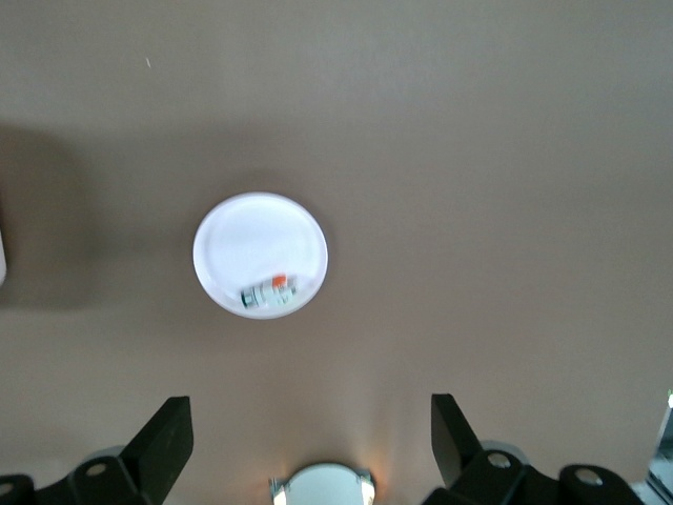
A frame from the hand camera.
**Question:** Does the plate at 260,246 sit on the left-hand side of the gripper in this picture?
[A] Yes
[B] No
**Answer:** A

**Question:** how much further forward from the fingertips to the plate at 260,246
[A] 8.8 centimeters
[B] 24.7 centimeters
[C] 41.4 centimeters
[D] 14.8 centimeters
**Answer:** C

